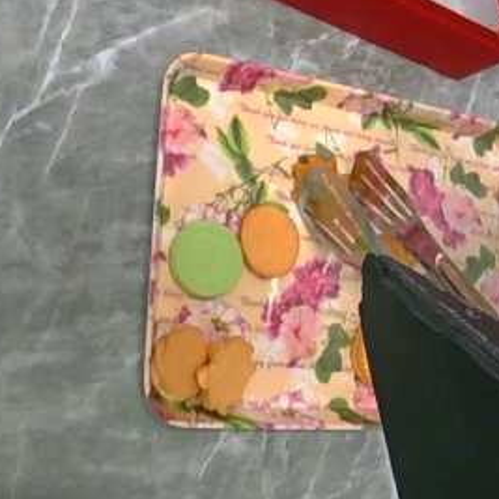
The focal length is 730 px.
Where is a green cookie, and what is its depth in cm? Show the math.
Location: (206, 258)
Endpoints: (206, 219), (206, 298)
Span in the image = 298 - 219 = 79 px
Actual span ≈ 4.5 cm
Depth = focal length * actual span / span in the image = 730 * 4.5 / 79 = 41.6 cm
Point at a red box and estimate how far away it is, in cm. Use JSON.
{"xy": [370, 15], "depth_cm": 47.8}
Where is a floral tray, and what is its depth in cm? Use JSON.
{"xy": [481, 146], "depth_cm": 53.8}
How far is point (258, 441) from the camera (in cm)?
42.4
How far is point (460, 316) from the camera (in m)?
0.10
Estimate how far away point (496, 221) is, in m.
0.53
